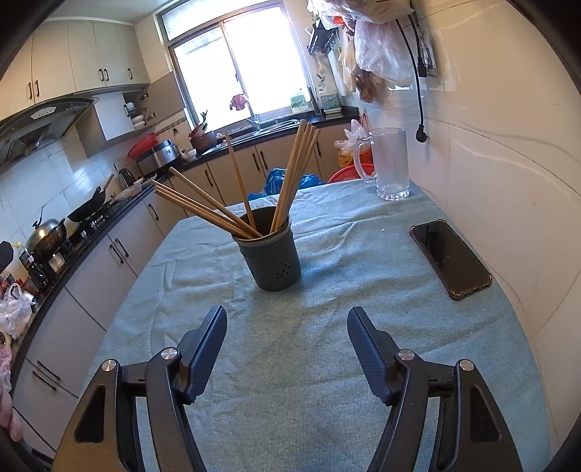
pixel (395, 106)–the grey-blue cloth near (327, 363) distance:
876 mm
estimated depth of pixel (143, 184):
1289 mm
estimated depth of pixel (451, 150):
418 mm
the grey-blue cloth near (327, 363) depth:
223 mm
pixel (395, 106) distance from lens:
642 mm
pixel (384, 271) vs pixel (409, 162) closest:
pixel (384, 271)
3D distance between pixel (154, 173) and pixel (143, 184):
178 mm
measured depth of pixel (154, 173):
1420 mm
